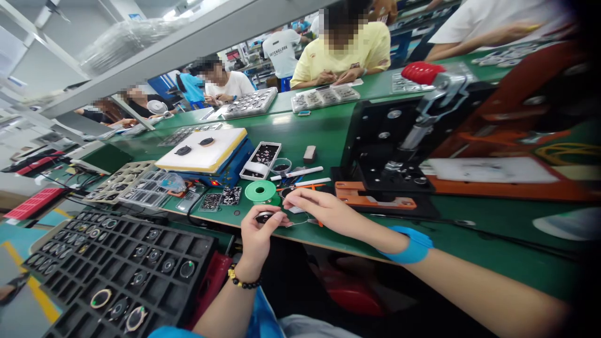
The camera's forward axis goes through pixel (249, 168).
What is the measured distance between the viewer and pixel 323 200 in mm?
232

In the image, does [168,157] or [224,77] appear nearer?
[168,157]

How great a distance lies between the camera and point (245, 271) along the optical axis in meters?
0.25

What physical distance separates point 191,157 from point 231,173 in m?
0.12

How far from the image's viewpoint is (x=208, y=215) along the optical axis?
403mm

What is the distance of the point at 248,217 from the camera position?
283 millimetres

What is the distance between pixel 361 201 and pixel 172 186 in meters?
0.50

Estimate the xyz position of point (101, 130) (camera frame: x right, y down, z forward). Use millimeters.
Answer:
(-1059, -362, 1047)

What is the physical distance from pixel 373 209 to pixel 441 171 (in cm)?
16.7

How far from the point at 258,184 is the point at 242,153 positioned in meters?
0.17

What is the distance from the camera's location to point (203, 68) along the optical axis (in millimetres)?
900

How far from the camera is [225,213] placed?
392 mm

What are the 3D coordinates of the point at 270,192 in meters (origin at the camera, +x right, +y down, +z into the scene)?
(0.046, 0.071, 0.324)

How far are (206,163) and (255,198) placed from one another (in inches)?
6.57

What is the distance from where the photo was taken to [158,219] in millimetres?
746

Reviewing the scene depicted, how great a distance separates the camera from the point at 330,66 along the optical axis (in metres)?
0.79

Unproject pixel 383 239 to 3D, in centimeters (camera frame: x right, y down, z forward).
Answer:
(17.9, 12.6, 19.5)

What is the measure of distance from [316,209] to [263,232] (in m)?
0.10

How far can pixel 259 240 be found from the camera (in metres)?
0.24
